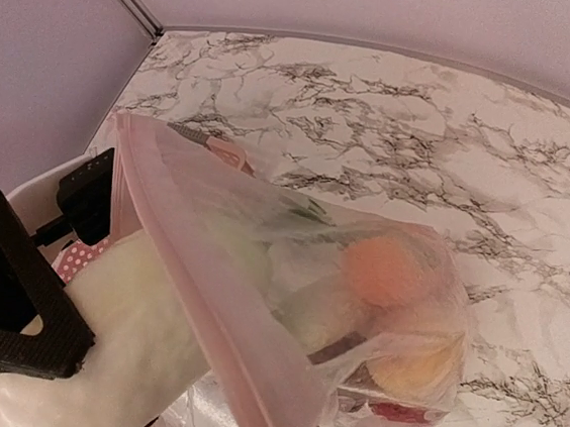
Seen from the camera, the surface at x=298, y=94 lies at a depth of 49.3 centimetres.
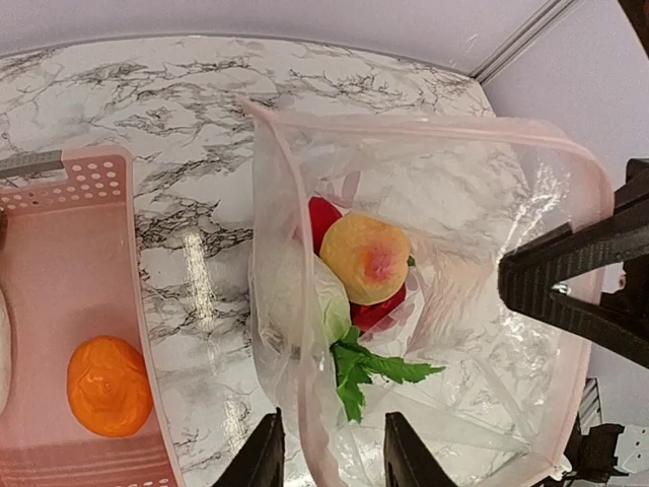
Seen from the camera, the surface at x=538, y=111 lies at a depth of 58.8 centimetres.
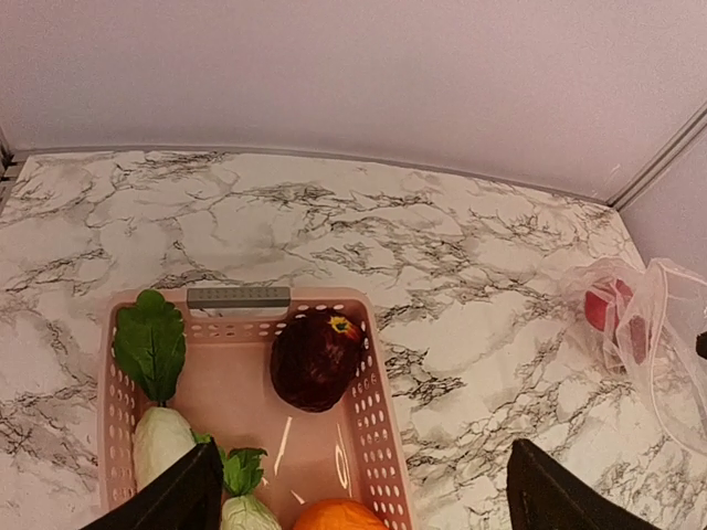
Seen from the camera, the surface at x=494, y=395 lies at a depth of 38.4 centimetres.
